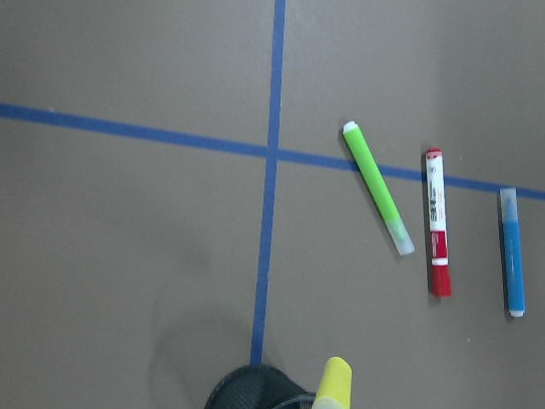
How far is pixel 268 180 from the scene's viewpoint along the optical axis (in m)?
0.404

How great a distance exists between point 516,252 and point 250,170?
11.70 inches

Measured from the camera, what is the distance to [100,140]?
36.0 cm

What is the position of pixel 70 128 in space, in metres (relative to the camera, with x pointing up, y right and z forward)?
(0.056, -0.150, 0.353)

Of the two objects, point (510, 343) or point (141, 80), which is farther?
point (510, 343)

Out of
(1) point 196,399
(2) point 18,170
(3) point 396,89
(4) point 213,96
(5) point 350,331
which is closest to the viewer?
(2) point 18,170

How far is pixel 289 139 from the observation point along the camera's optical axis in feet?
1.357

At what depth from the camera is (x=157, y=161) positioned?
1.223 ft

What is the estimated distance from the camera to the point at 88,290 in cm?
34.8

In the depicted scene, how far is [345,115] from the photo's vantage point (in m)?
0.436

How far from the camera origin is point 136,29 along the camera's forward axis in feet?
1.233

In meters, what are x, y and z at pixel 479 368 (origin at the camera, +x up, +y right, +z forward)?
(-0.168, 0.212, 0.466)

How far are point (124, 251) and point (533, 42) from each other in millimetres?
503

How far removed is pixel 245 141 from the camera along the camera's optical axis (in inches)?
15.73

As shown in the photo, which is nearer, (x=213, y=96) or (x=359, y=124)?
(x=213, y=96)

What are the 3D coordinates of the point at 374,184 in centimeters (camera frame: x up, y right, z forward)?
(1.8, 9.4, 42.8)

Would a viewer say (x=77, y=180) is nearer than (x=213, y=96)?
Yes

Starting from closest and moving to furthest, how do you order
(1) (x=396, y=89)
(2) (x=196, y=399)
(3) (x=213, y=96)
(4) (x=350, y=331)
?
(2) (x=196, y=399) → (3) (x=213, y=96) → (4) (x=350, y=331) → (1) (x=396, y=89)

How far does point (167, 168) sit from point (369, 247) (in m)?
0.196

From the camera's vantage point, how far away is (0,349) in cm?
32.6

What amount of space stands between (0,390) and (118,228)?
0.440ft

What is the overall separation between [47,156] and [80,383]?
0.166 m

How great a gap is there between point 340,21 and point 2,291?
1.187 feet
